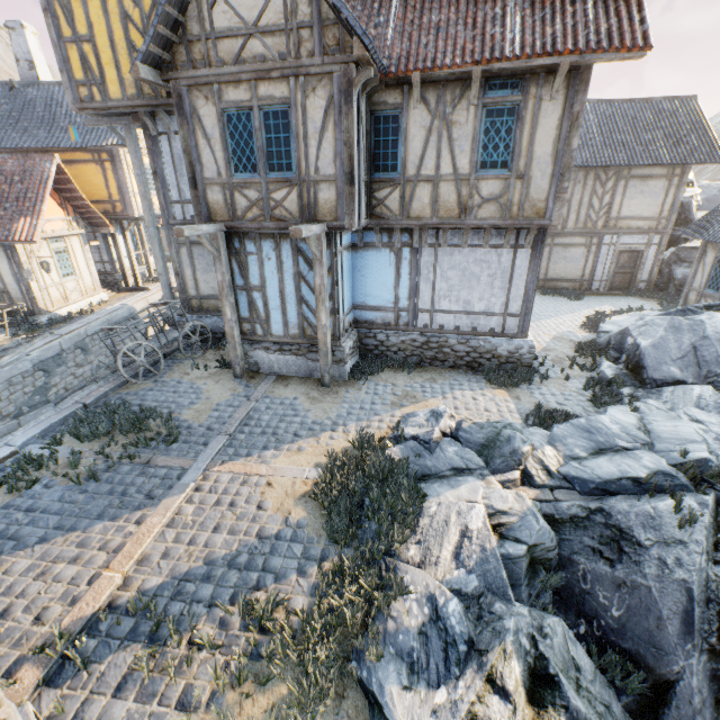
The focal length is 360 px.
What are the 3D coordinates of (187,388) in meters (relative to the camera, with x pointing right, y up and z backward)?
(-4.65, -0.77, -9.70)

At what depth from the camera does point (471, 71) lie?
7285 mm

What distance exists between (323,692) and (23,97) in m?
26.5

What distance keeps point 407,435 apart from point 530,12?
888 cm

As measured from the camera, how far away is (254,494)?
6180 millimetres

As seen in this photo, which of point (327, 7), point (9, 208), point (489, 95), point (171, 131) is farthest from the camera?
point (9, 208)

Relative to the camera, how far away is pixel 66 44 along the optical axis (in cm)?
931

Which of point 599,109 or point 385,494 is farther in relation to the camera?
point 599,109

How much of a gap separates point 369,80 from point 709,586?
10591mm

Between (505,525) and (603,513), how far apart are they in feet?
5.37

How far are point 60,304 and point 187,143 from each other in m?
12.2

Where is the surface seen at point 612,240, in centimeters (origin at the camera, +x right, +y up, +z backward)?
(1229, 583, -1752)

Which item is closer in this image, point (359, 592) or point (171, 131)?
point (359, 592)

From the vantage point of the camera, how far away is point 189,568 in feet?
16.2

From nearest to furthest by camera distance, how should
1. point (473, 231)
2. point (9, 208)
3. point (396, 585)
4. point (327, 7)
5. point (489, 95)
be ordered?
point (396, 585) < point (327, 7) < point (489, 95) < point (473, 231) < point (9, 208)

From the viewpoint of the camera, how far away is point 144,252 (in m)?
22.3

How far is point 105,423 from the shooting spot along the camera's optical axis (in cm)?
787

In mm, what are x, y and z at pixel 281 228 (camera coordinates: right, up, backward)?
(-1865, 3126, -8586)

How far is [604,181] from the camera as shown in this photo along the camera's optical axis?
653 inches

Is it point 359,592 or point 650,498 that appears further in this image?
point 650,498

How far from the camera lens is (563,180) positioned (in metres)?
7.99

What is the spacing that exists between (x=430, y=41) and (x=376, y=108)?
1.59 meters

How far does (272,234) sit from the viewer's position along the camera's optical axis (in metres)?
8.87
